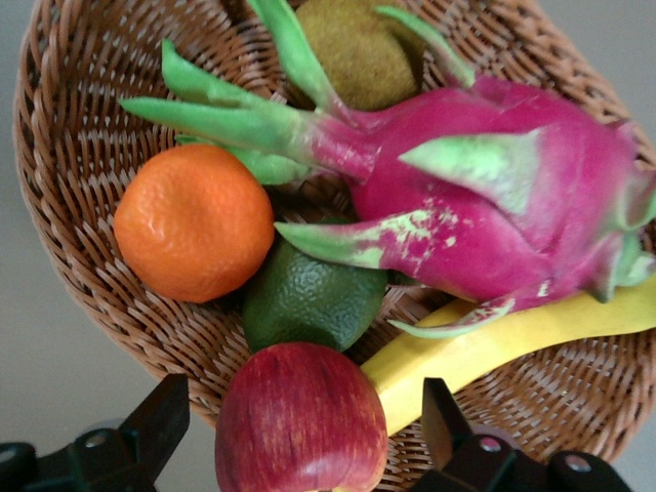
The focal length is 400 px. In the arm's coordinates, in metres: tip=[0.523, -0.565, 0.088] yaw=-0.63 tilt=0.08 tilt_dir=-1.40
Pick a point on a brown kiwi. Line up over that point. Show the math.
Brown kiwi: at (359, 51)
Spot straight below the gripper: (306, 400)
Offset right in the picture ≈ 0.028 m
Offset up in the picture ≈ 0.147 m
Picture right, in the arm's axes = (cos(yaw), sin(yaw)) = (cos(-0.63), sin(-0.63)) = (0.808, -0.589)
Picture up, in the arm's axes = (-sin(yaw), cos(yaw)) = (0.589, 0.808)
Move = offset right × picture right + offset up × picture up = 0.028 × (0.808, -0.589) + 0.147 × (0.589, 0.808) = (0.109, 0.102) m
Goal = tip + move = (0.523, -0.565) + (0.109, 0.102) = (0.632, -0.463) m
Distance to move = √(0.109² + 0.102²) = 0.149 m
Lined up to begin with (within 0.02 m)? 0.149 ≥ 0.02, so no
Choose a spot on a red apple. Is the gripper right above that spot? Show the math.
Red apple: at (302, 420)
Spot straight below the gripper: (306, 400)
Offset right in the picture ≈ -0.001 m
Offset up in the picture ≈ 0.004 m
Picture right, in the arm's axes = (cos(yaw), sin(yaw)) = (cos(-0.63), sin(-0.63)) = (0.808, -0.589)
Picture up, in the arm's axes = (-sin(yaw), cos(yaw)) = (0.589, 0.808)
Move = offset right × picture right + offset up × picture up = -0.001 × (0.808, -0.589) + 0.004 × (0.589, 0.808) = (0.002, 0.004) m
Goal = tip + move = (0.523, -0.565) + (0.002, 0.004) = (0.525, -0.561) m
Distance to move = √(0.002² + 0.004²) = 0.004 m
Lined up (within 0.02 m)? 0.004 < 0.02, so yes
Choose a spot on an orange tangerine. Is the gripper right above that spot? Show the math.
Orange tangerine: at (195, 220)
Spot straight below the gripper: (306, 400)
Offset right in the picture ≈ -0.041 m
Offset up in the picture ≈ 0.075 m
Picture right, in the arm's axes = (cos(yaw), sin(yaw)) = (cos(-0.63), sin(-0.63)) = (0.808, -0.589)
Picture up, in the arm's axes = (-sin(yaw), cos(yaw)) = (0.589, 0.808)
Move = offset right × picture right + offset up × picture up = -0.041 × (0.808, -0.589) + 0.075 × (0.589, 0.808) = (0.011, 0.085) m
Goal = tip + move = (0.523, -0.565) + (0.011, 0.085) = (0.534, -0.480) m
Distance to move = √(0.011² + 0.085²) = 0.086 m
Lined up (within 0.02 m)? 0.086 ≥ 0.02, so no
